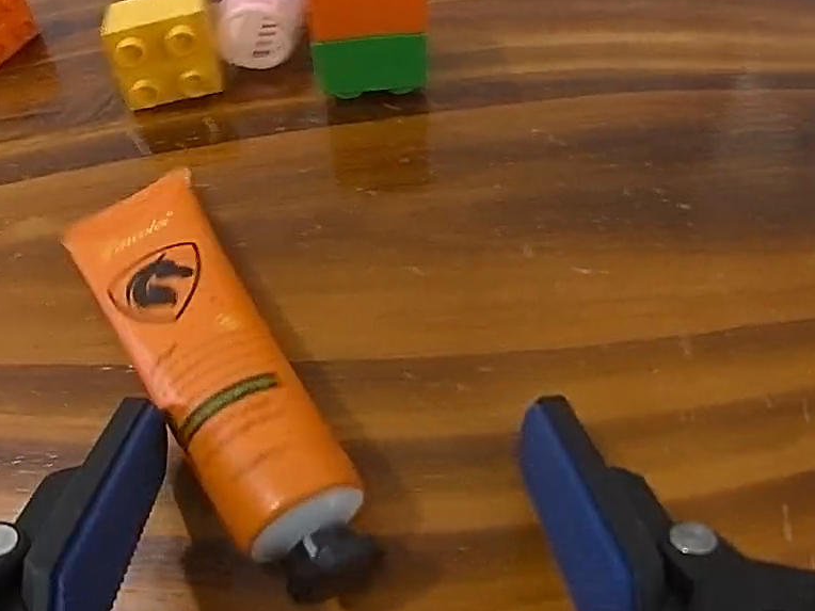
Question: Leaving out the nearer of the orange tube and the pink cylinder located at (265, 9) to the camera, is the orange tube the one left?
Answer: no

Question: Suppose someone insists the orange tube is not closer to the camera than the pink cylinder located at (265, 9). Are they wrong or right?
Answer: wrong

